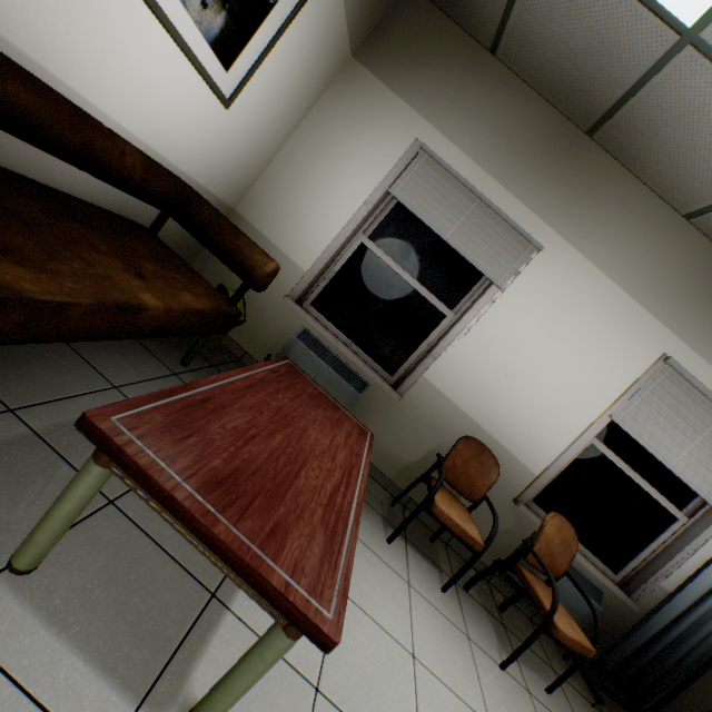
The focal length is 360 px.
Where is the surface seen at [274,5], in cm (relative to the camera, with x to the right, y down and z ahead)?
(-47, -202, 205)

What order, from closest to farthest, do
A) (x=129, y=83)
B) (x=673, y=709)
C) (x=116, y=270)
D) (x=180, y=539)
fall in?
(x=180, y=539) → (x=116, y=270) → (x=129, y=83) → (x=673, y=709)

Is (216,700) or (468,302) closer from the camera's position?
(216,700)

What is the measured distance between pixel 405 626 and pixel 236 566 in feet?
5.07

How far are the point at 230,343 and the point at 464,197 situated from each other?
239 centimetres

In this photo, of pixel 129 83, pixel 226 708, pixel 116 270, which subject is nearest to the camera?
pixel 226 708

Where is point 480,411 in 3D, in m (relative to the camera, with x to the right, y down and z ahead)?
(1.08, 0.48, 3.11)

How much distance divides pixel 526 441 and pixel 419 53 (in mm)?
3364

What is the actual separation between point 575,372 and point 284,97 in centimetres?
319

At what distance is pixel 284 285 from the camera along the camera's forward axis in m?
3.19

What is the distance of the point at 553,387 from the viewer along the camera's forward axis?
119 inches

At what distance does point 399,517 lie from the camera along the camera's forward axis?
297cm

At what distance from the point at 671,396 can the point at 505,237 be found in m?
1.88

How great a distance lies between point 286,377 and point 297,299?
1.33 m

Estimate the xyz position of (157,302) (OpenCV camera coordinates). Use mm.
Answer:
(-869, -236, 1559)

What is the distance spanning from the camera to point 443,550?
3068 mm

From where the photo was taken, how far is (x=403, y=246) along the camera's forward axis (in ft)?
10.6

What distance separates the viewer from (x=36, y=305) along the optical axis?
1.02 m

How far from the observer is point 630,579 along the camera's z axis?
3.18 m

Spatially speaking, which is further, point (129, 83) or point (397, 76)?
point (397, 76)

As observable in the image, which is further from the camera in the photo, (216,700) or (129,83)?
(129,83)

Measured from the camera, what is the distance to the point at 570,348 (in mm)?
2996

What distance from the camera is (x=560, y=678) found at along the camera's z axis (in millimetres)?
2369
